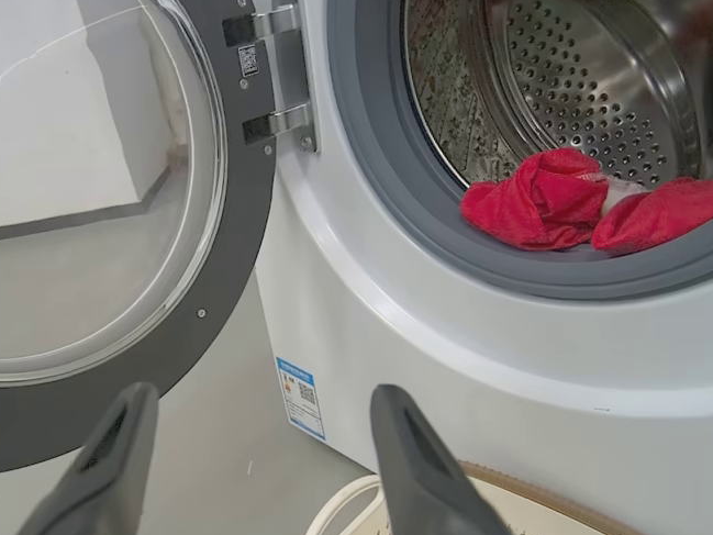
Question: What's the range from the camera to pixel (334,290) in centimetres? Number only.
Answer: 52.1

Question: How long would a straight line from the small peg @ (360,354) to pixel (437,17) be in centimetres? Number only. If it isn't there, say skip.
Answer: skip

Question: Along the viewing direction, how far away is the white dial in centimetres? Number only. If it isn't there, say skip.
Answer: skip

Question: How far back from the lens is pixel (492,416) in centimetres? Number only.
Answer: 45.6

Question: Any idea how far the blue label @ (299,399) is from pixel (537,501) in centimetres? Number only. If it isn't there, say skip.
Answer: 30.3

